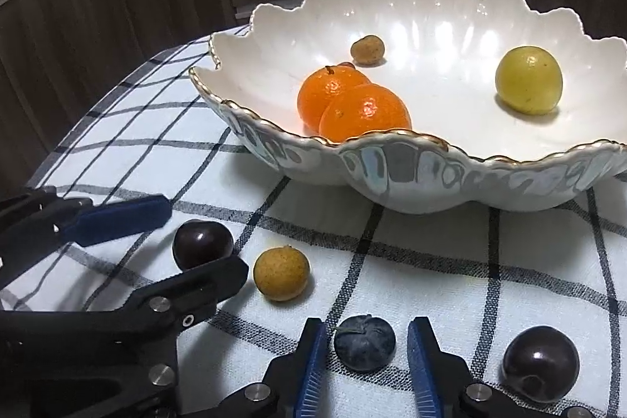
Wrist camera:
Which way does the bowl at x=551, y=169 travel if it's shoved inward, toward the photo's middle, right or left? Answer in JSON.
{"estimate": "left"}
If this photo were flipped left-to-right, would the dark fruit at x=539, y=367 appear to the right or left of the blueberry at x=362, y=339? Answer in JSON.
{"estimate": "left"}
In Hebrew reading order, which of the blueberry at x=362, y=339 or the dark fruit at x=539, y=367 would be read last? Answer in JSON.
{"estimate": "the blueberry"}
Compared with the blueberry at x=362, y=339, is the green round fruit at x=529, y=75 the object that calls for a narrower grip from the robot hand? Answer in JSON.
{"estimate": "no"}
When rendering a z-buffer whose values increase with distance from the camera, which has the larger value, the blueberry at x=362, y=339 or the green round fruit at x=529, y=75? Answer in JSON.
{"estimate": "the green round fruit"}
